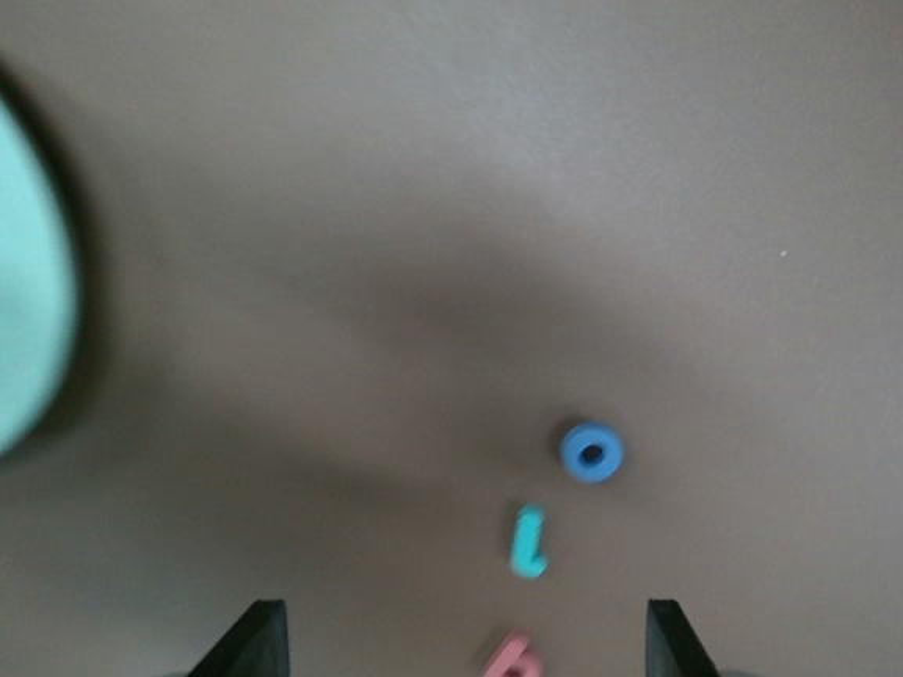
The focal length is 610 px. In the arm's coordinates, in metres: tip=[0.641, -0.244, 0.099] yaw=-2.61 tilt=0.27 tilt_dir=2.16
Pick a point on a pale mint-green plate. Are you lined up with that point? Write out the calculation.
Pale mint-green plate: at (24, 312)
Going straight down, the gripper lands at: (478, 440)
Offset right in the image ≈ -0.170 m
Offset up in the image ≈ 0.065 m
Image right, in the arm's axes = (cos(yaw), sin(yaw)) = (cos(-2.61), sin(-2.61)) = (-0.862, -0.507)
Image up, in the arm's axes = (-sin(yaw), cos(yaw)) = (0.507, -0.862)
Move = offset right * image right + offset up * image up = -0.170 * (-0.862, -0.507) + 0.065 * (0.507, -0.862) = (0.179, 0.030) m
Target = tip + move = (0.641, -0.244) + (0.179, 0.030) = (0.820, -0.214) m
Distance to move = sqrt(0.179^2 + 0.030^2) = 0.181 m
Lined up (within 0.02 m)? 0.181 >= 0.02, so no
